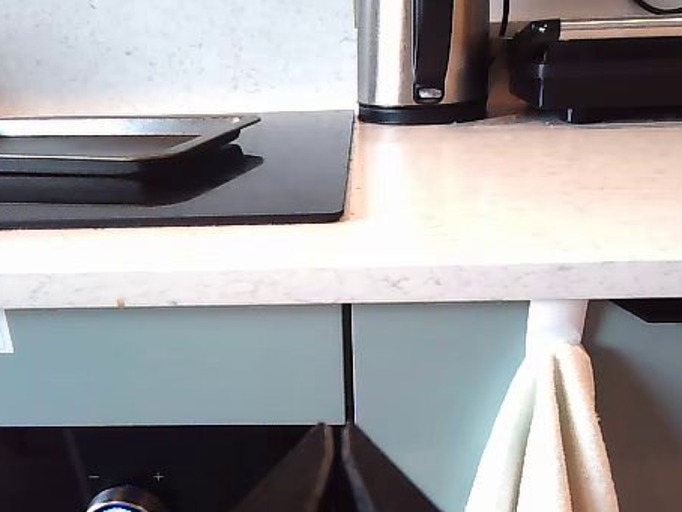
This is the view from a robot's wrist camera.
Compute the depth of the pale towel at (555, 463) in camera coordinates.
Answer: Around 324 mm
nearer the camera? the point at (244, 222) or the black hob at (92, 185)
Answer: The point at (244, 222)
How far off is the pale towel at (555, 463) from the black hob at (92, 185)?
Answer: Around 352 mm
